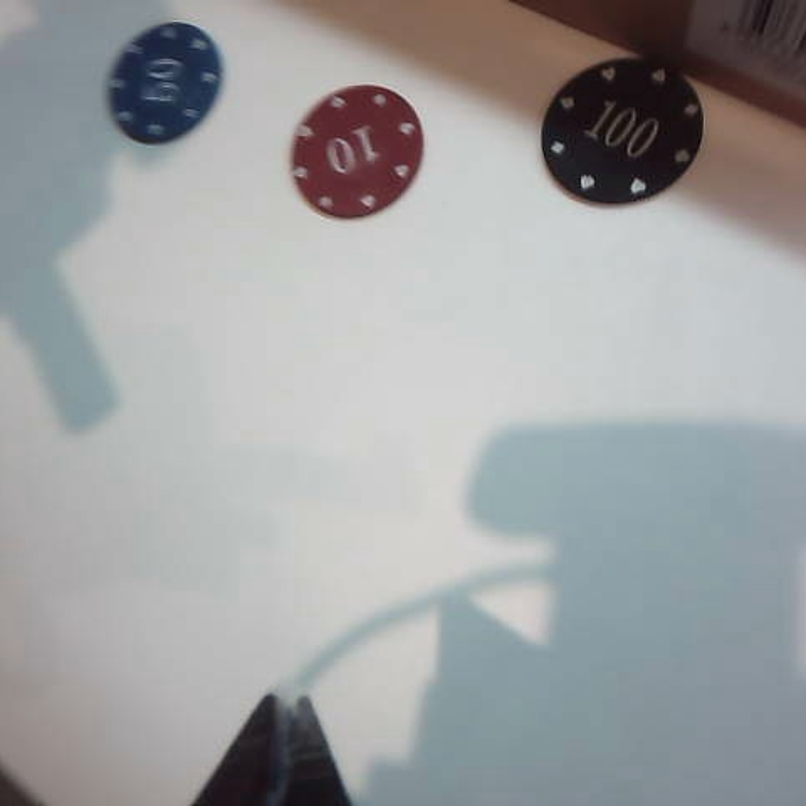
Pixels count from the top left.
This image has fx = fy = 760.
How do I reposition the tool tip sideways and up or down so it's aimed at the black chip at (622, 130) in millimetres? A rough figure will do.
right 73 and up 39
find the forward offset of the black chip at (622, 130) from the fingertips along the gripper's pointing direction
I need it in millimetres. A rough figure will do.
139
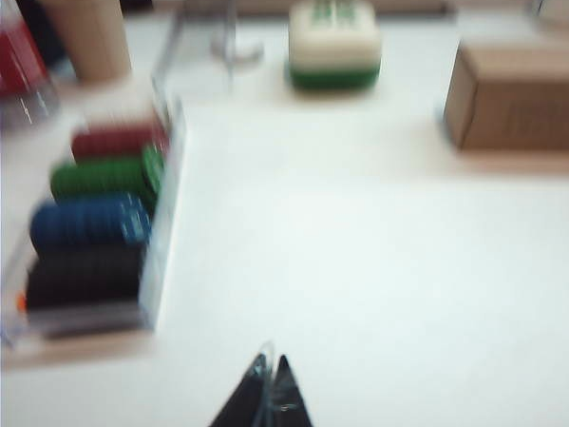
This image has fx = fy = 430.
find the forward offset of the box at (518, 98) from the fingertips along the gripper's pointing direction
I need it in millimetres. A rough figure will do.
239
